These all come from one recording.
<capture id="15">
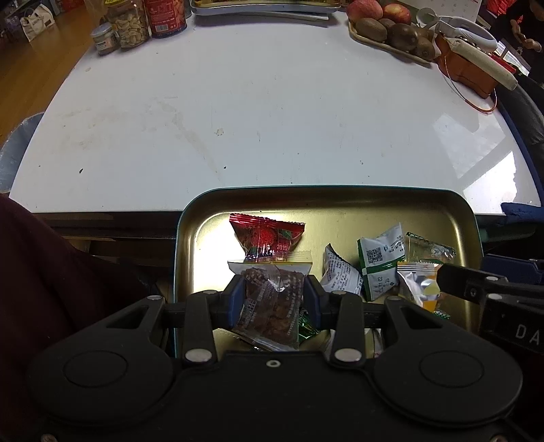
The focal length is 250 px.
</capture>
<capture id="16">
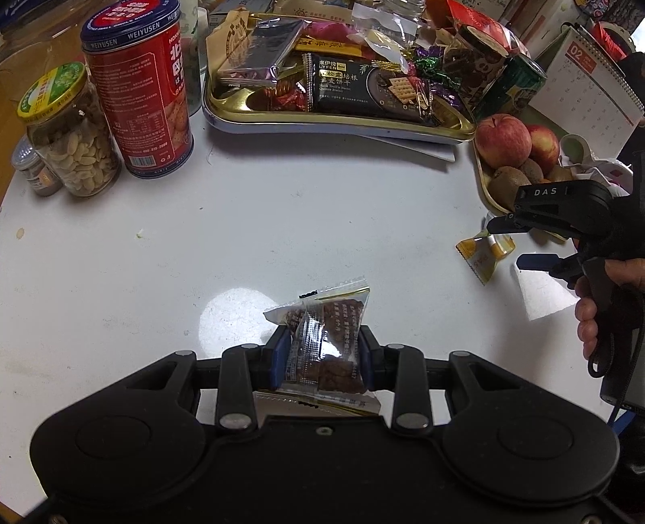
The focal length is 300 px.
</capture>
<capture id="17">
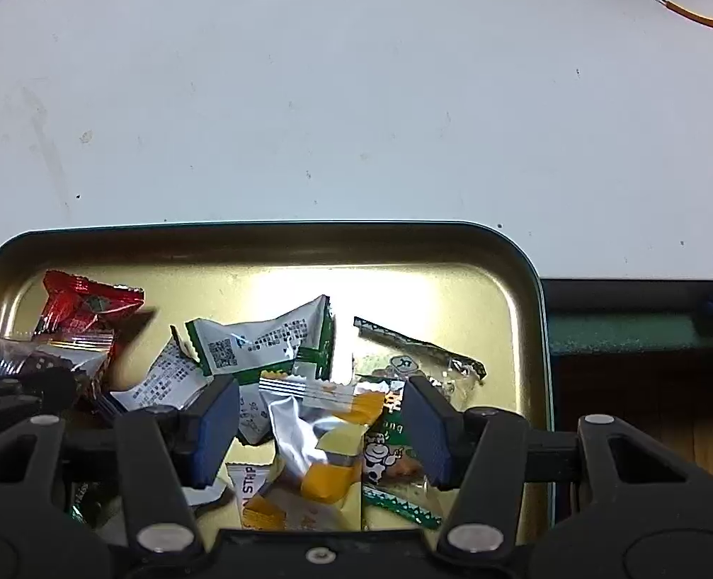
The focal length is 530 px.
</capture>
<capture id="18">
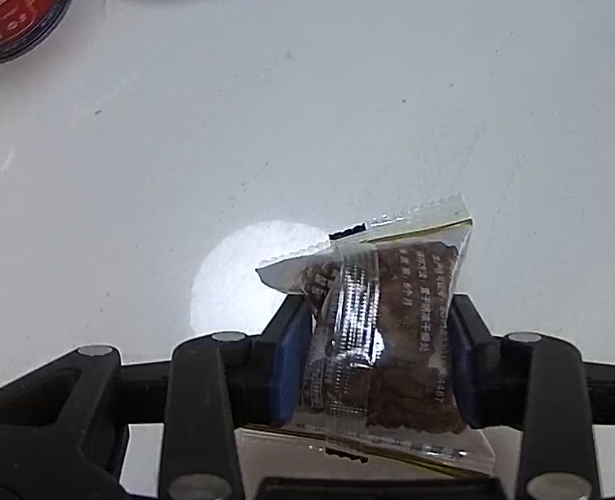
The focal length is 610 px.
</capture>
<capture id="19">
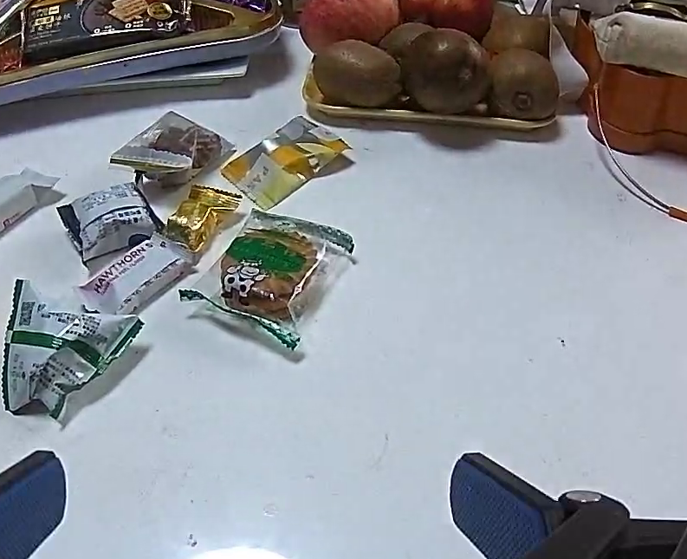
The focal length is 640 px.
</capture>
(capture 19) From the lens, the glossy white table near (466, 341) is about thirty-two centimetres away.
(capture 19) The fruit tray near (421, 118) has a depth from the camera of forty-four centimetres.
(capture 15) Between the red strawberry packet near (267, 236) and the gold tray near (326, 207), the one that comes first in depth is the red strawberry packet.
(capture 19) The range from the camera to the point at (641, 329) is thirty-three centimetres.
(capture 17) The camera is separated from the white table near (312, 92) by thirty-three centimetres.
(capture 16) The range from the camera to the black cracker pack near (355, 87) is twenty-four centimetres.
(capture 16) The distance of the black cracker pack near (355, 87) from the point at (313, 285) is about eighteen centimetres.
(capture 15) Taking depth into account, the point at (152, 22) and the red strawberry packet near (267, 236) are forty-seven centimetres apart.
